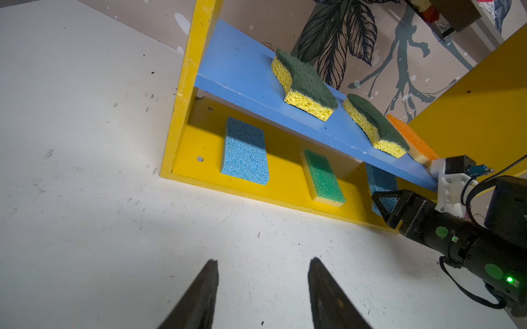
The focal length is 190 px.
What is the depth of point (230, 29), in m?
0.285
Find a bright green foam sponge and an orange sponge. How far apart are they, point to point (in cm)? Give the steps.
Bright green foam sponge: pixel (322, 184), depth ≈ 35.0 cm
Orange sponge: pixel (421, 153), depth ≈ 32.5 cm
Difference in the image plane ≈ 17.5 cm
Depth difference = 35.0 - 32.5 = 2.5 cm
Total distance = √(difference in the image plane² + depth difference²) = √(17.5² + 2.5²) = 17.7 cm
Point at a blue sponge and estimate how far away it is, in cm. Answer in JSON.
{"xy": [244, 160], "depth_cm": 29.3}
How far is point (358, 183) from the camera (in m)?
0.467
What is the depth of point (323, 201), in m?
0.341
